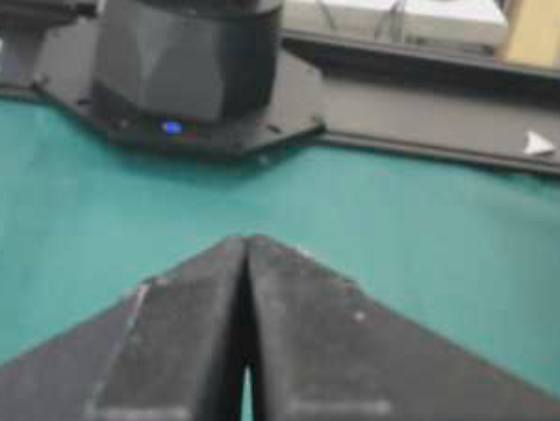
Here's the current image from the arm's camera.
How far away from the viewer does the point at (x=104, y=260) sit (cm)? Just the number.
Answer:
59.3
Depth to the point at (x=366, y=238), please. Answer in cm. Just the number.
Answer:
67.5
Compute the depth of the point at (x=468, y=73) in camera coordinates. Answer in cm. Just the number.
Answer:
87.7
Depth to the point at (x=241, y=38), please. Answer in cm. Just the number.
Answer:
66.7
